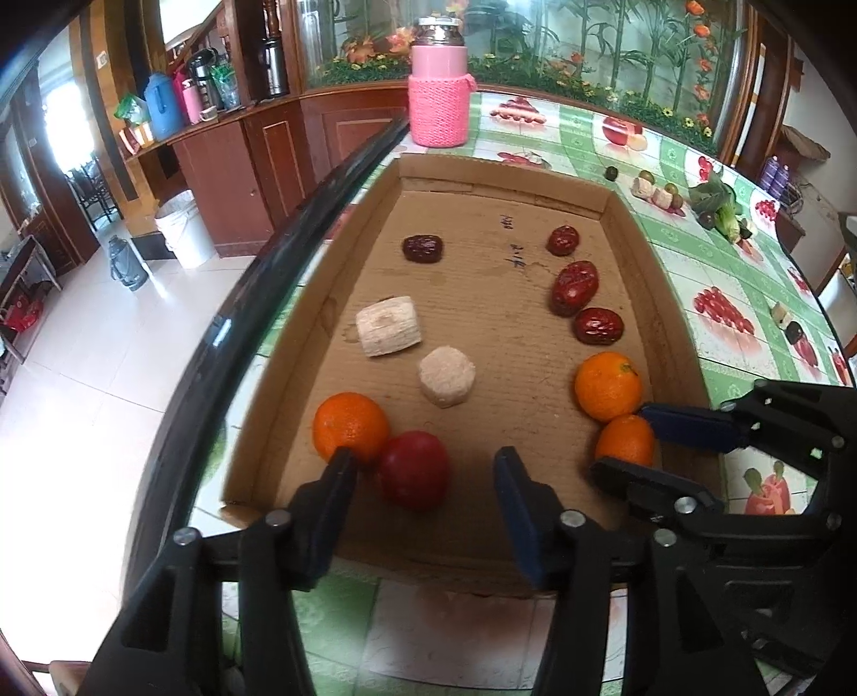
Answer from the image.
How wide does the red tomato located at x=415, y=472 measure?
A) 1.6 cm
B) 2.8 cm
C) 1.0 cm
B
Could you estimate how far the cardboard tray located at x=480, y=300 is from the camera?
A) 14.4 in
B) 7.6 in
B
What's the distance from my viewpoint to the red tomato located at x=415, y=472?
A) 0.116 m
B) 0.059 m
A
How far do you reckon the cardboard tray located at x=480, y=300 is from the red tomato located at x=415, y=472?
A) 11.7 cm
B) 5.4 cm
A
